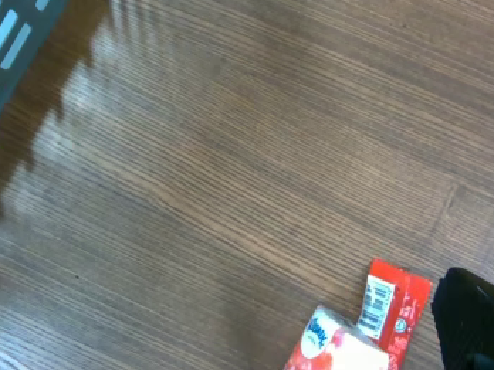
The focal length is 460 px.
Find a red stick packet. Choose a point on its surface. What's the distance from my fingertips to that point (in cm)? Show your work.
Where the fingertips would meet: at (205, 296), depth ≈ 9.5 cm
Red stick packet: at (396, 296), depth ≈ 27.0 cm
Ahead = object depth − fingertip depth = 27.0 − 9.5 = 17.5 cm
Right of the fingertips ≈ 11.1 cm
Down from the fingertips ≈ 6.3 cm
Total distance = √(ahead² + right² + down²) = √(17.5² + 11.1² + 6.3²) = 21.7 cm
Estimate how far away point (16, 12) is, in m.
0.221
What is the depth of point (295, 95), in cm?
28.9
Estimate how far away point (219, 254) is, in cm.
27.9
